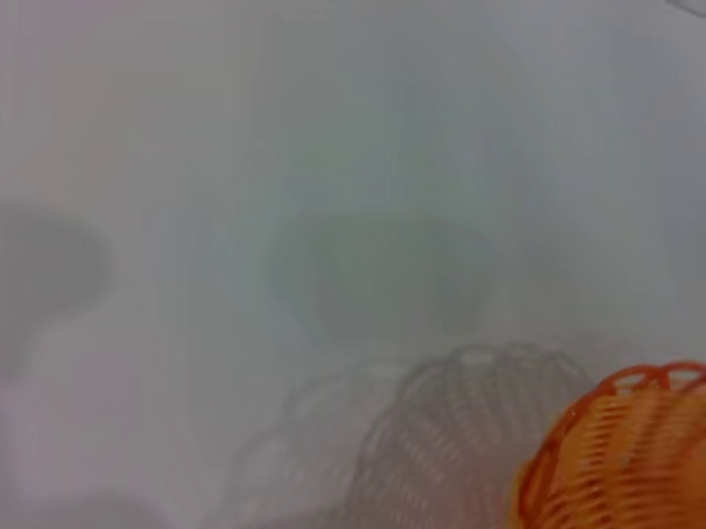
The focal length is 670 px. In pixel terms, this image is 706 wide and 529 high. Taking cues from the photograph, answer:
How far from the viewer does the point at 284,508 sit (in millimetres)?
214

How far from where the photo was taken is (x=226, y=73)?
0.25m

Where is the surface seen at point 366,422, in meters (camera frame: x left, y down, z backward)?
(-0.008, 0.056, -0.242)

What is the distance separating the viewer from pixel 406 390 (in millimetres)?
257

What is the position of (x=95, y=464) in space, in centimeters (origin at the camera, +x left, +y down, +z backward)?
(6.9, 5.5, -18.7)

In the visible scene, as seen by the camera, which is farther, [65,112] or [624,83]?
[624,83]

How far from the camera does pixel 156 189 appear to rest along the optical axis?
221mm

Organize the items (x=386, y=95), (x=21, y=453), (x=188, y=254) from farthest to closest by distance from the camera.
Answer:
(x=386, y=95)
(x=188, y=254)
(x=21, y=453)

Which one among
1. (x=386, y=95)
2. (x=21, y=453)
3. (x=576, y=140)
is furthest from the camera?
(x=576, y=140)

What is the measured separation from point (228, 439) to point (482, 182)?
176 millimetres

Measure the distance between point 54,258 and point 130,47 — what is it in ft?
0.26

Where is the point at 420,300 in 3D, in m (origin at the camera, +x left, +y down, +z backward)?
(-0.031, 0.014, -0.275)

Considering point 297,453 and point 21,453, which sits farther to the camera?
point 297,453

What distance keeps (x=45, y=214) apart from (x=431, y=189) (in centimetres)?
16.1

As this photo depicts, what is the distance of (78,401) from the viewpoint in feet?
0.62

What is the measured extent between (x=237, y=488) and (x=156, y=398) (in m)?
0.04

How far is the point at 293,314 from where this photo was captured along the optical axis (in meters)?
0.24

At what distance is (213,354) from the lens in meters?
0.22

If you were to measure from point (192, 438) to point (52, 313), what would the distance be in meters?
0.06

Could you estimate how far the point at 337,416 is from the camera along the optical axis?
236 millimetres

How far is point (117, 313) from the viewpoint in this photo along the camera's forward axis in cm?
20.3

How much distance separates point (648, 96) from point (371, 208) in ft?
0.88

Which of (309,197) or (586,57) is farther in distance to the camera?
(586,57)
